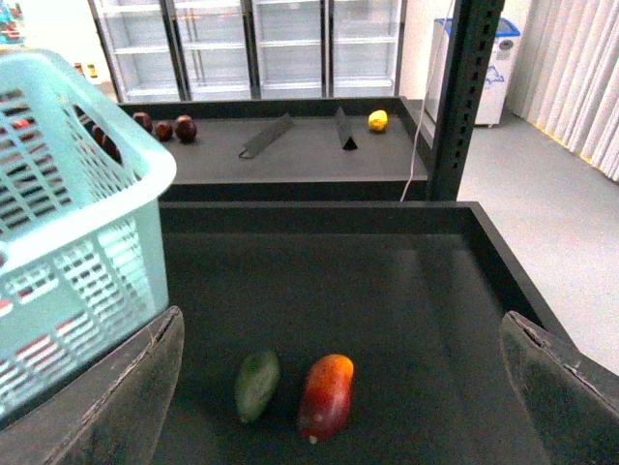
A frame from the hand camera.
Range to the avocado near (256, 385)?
49.2 centimetres
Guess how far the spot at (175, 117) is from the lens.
155.1 centimetres
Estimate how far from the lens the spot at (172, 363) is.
9.1 centimetres
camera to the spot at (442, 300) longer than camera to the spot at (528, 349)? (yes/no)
Yes
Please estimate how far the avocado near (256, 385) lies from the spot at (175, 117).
134.1 centimetres
